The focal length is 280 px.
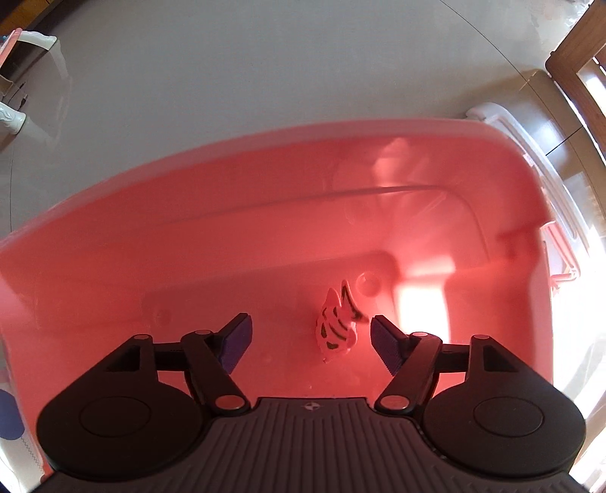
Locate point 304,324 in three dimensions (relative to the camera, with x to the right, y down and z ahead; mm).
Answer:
(-4, 53, 203)

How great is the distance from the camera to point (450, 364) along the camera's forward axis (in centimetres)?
8.3

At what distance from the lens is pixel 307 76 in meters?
0.259

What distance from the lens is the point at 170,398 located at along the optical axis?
5.8cm

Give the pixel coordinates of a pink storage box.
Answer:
(227,266)

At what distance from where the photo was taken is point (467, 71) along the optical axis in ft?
0.839

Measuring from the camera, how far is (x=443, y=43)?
26.3 centimetres

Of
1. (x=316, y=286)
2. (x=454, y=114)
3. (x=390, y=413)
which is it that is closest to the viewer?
(x=390, y=413)

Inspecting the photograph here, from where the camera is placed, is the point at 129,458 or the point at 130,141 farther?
the point at 130,141

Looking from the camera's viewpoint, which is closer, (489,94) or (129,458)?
(129,458)

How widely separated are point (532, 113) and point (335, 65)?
266 mm

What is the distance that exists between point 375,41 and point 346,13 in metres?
0.073

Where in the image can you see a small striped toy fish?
(337, 328)

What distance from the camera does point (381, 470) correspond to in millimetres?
40

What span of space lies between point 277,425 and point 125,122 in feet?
1.183

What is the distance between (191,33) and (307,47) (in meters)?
0.178

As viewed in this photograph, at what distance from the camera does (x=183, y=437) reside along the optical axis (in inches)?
1.82

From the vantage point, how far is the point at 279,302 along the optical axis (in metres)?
0.204

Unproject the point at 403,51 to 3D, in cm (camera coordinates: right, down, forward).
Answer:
(11.3, -24.2, 26.1)
